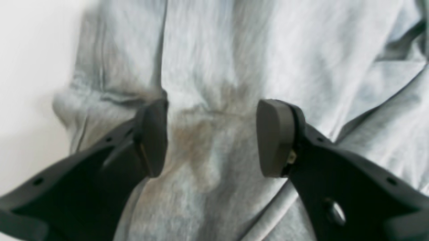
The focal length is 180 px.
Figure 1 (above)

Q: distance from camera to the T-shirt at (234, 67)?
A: 13.6 cm.
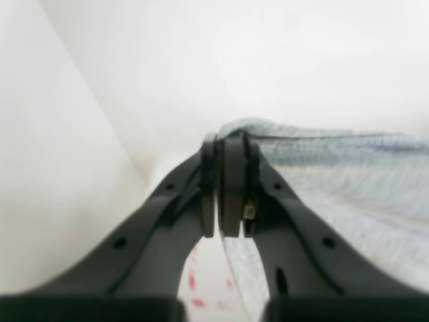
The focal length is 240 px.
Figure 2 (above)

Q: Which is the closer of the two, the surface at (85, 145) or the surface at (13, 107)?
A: The surface at (13, 107).
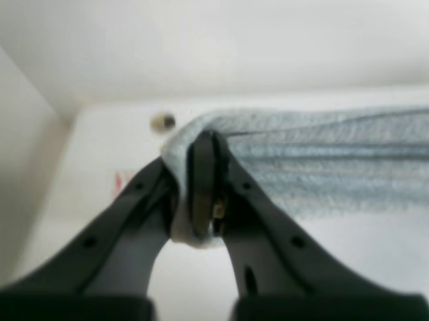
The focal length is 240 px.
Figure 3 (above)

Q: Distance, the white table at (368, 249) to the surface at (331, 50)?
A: 39.4 cm.
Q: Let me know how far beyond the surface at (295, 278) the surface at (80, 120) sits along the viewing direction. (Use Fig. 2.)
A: 54.4 cm.
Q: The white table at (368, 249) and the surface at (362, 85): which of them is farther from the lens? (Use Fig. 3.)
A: The surface at (362, 85).
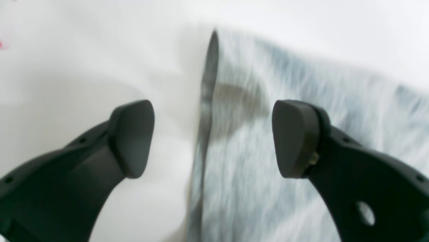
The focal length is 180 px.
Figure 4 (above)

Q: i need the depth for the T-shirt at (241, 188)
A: 13.3 cm.
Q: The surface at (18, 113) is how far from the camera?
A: 10.2 cm.
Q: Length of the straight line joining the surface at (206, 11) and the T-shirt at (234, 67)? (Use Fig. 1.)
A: 4.6 cm.
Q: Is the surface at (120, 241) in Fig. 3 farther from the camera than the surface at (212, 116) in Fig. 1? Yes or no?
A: No.
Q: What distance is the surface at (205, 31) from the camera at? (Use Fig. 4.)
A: 12.0 cm.
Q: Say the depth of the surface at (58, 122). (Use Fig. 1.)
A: 13.7 cm.
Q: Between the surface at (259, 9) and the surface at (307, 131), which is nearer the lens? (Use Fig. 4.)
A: The surface at (307, 131).
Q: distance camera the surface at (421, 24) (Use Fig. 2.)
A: 42.8 cm.
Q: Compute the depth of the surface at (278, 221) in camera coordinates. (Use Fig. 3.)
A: 7.3 cm.
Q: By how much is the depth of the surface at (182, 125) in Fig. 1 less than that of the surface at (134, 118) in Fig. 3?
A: 45.6 cm.
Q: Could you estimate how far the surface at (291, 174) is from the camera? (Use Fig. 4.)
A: 8.1 cm.
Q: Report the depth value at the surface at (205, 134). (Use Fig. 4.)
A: 12.3 cm.
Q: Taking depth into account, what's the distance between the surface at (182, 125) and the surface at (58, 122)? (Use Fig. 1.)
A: 9.5 cm.
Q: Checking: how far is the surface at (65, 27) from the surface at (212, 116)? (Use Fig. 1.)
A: 12.6 cm.
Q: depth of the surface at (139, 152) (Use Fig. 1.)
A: 8.2 cm.
